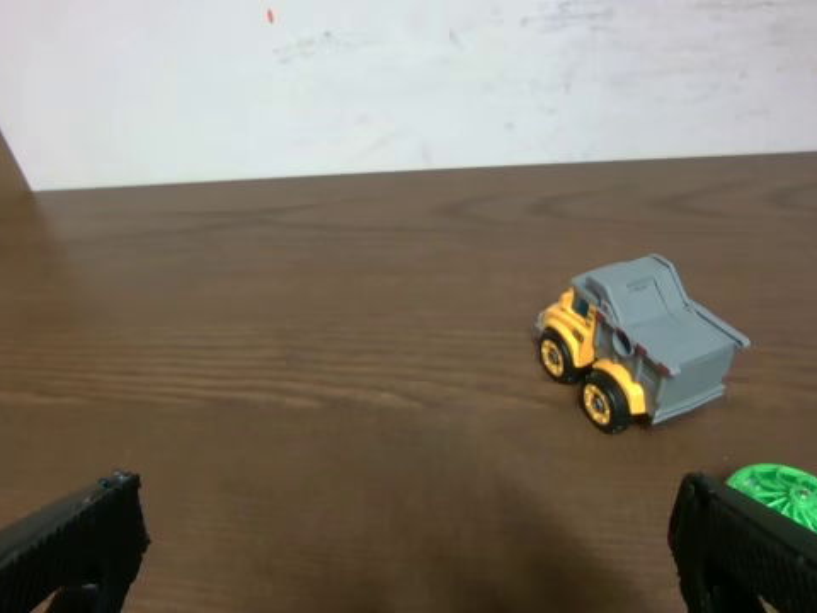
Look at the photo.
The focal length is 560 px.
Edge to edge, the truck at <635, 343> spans 8.8 cm.
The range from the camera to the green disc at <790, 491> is 23.1 cm.
